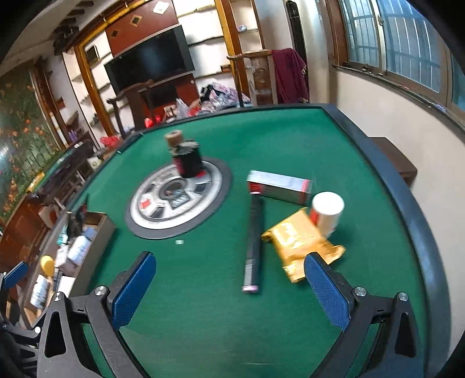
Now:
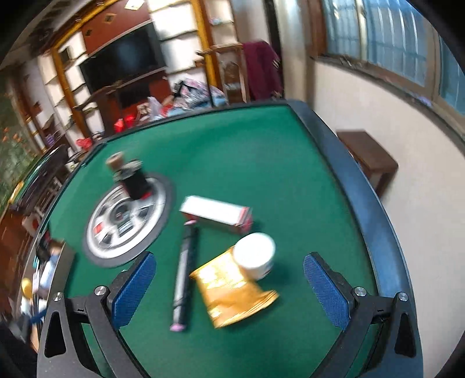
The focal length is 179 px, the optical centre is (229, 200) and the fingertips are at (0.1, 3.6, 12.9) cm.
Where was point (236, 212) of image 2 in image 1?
[299, 182]
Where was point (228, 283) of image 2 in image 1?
[304, 237]
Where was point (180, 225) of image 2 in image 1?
[242, 198]
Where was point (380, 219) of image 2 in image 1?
[413, 204]
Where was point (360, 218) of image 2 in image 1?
[397, 199]
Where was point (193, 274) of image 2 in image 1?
[268, 232]
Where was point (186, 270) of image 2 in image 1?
[257, 232]
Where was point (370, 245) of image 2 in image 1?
[407, 220]
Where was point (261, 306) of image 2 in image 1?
[332, 259]
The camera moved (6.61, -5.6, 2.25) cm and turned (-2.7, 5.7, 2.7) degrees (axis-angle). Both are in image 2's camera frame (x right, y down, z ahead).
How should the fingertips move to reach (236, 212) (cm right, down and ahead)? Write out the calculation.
Match in image 1: (299, 182)
Lens distortion: too large to triangulate
Depth: about 22.6 cm
Right of the camera = (x - centre x) * depth / focal length = (236 - 229) * 22.6 / 179 = 0.9 cm
Down from the camera = (y - centre y) * depth / focal length = (212 - 200) * 22.6 / 179 = 1.5 cm
From the fingertips = (right, down, depth) - fingertips = (0.9, 1.5, 22.6) - (0.1, 3.6, 12.9) = (0.8, -2.1, 9.7) cm
Between the fingers? no
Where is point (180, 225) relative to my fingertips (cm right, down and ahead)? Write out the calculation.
Match in image 1: (242, 198)
Lens distortion: small
Corrected for the turn = (242, 198) rotated by (2.7, -5.7, -2.7) degrees = (224, 189)
Parallax in x = 224 - 180 = 44 px
Pixels from centre = 224 - 229 = -5 px
Depth = (focal length * move right - pixels from centre * move ahead) / parallax = (179 * 6.61 - (-5) * 2.25) / 44 = (1183.19 - (-11.25)) / 44 = 1194.44 / 44 = 27.1 cm
Right of the camera: about -7.8 cm
Down from the camera: about 3.9 cm
From the fingertips = (right, down, depth) - fingertips = (-7.8, 3.9, 27.1) - (0.1, 3.6, 12.9) = (-7.9, 0.3, 14.2) cm
Between the fingers? no
